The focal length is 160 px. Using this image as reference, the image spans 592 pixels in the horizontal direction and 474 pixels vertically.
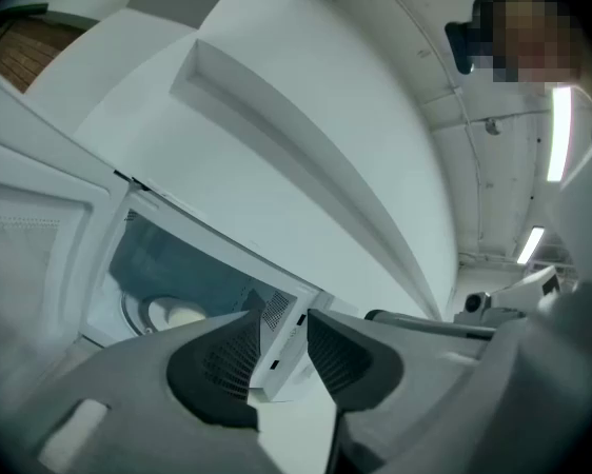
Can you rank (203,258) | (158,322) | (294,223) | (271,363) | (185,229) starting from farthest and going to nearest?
(294,223)
(203,258)
(271,363)
(158,322)
(185,229)

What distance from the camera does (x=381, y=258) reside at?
3.433 ft

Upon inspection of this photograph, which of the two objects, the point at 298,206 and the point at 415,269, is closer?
the point at 298,206

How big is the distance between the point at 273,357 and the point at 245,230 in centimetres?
41.1

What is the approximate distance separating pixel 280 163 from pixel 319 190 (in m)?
0.217

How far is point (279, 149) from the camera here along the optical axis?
1.941 ft

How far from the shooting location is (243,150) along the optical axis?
0.519 m

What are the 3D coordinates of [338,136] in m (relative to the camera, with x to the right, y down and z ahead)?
(0.167, -0.384, 0.538)

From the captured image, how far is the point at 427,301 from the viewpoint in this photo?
1872 millimetres

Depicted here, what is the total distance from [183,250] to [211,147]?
1.162ft

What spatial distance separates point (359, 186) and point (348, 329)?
0.718m

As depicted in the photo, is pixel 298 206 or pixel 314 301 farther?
pixel 298 206

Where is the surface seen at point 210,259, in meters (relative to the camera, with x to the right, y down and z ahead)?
(-0.247, 0.067, 0.419)

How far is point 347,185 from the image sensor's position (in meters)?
0.730

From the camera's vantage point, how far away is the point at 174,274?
0.367 metres

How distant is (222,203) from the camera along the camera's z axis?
49.9 cm

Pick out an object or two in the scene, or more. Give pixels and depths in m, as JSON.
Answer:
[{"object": "plate", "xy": [168, 311], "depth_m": 0.237}]

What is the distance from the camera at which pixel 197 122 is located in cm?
42.0
